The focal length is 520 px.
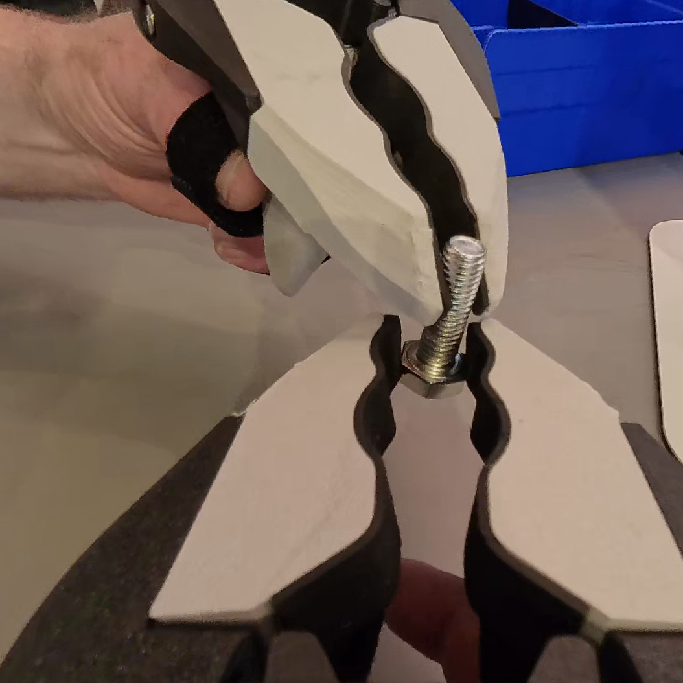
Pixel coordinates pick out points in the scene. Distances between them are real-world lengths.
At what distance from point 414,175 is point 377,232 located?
0.114ft

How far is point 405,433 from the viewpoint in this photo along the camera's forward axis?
224 mm

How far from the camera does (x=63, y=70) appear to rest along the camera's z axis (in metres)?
0.203

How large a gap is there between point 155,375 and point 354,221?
0.176m

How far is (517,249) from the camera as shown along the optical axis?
1.055 feet

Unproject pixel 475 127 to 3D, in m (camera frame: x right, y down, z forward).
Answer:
(0.036, -0.055, 0.134)

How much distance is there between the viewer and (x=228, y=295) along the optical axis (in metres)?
0.301

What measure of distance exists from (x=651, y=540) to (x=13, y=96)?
0.822 ft

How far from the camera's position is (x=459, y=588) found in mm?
162

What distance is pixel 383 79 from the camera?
5.53 inches

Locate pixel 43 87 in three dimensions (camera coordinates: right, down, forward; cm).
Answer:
(-10.1, -8.9, 21.1)

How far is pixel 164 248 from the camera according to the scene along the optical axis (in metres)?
0.338

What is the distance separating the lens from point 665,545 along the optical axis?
0.207 ft
